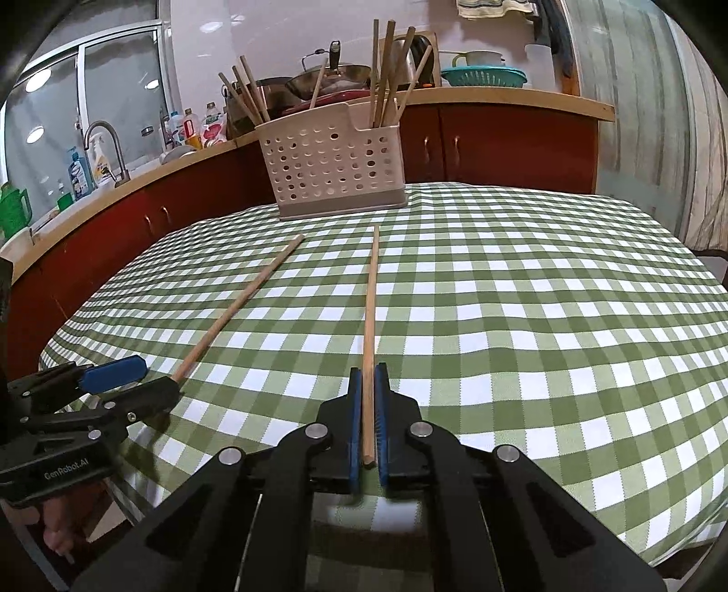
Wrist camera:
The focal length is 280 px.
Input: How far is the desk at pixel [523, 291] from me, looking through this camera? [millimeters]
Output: About 167 mm
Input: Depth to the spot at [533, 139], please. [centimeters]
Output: About 44.2 cm
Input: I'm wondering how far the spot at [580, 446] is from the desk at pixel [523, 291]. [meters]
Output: About 0.112 m
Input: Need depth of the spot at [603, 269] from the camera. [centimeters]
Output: About 17.0 cm
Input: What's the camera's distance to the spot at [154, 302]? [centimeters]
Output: About 25.4 cm
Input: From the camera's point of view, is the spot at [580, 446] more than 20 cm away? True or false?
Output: False
